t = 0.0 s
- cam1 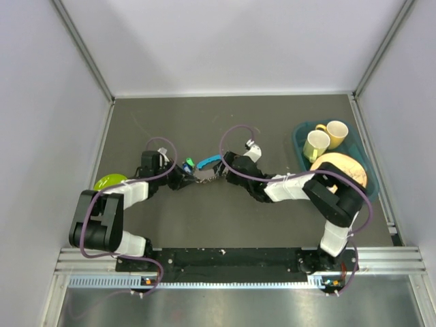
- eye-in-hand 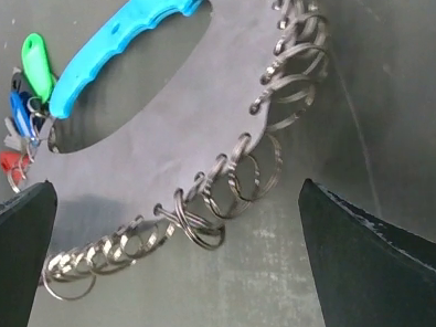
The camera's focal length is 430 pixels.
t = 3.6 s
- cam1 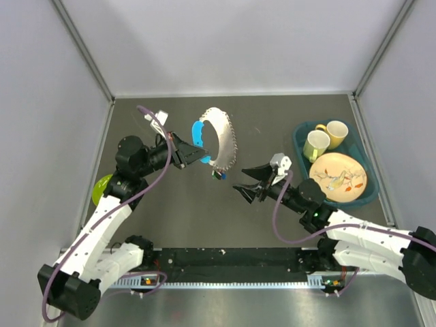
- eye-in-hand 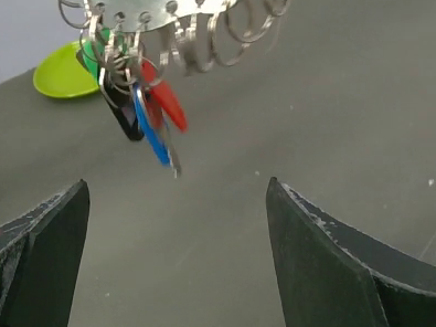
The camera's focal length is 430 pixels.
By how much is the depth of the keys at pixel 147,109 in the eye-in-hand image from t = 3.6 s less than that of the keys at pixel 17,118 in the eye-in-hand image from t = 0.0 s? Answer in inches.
3.7
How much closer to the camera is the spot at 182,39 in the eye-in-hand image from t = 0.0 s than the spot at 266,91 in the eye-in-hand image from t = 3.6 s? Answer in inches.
13.4
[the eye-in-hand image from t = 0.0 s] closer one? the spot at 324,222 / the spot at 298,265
spot at 324,222
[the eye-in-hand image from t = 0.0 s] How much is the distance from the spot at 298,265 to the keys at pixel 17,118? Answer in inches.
7.5
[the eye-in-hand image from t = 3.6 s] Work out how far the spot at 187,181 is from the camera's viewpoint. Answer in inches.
17.8
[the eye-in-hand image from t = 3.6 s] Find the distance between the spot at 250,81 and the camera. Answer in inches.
21.9
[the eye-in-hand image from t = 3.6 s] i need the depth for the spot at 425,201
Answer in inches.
15.7
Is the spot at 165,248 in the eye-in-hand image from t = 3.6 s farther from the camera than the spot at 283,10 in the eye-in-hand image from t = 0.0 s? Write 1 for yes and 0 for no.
1
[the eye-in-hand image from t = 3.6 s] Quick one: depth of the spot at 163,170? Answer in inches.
18.5
